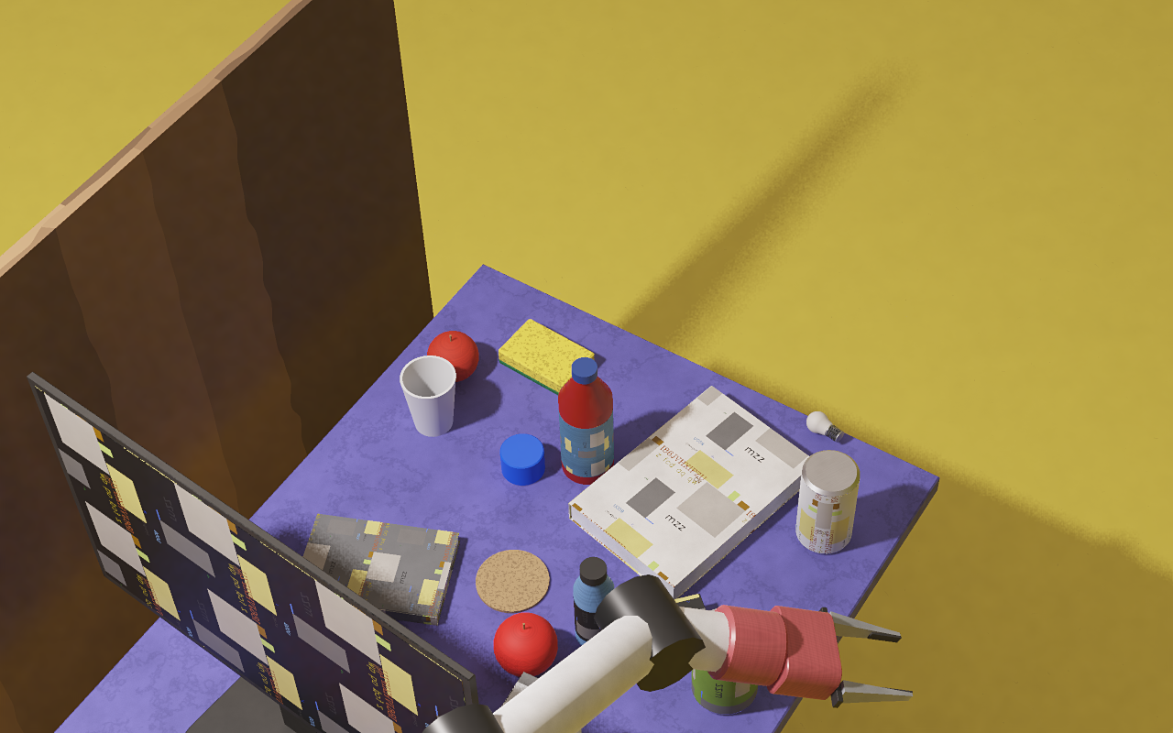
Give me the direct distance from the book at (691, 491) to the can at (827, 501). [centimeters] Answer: approx. 18 cm
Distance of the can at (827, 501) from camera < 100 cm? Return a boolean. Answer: false
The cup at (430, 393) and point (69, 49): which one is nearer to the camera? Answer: the cup at (430, 393)
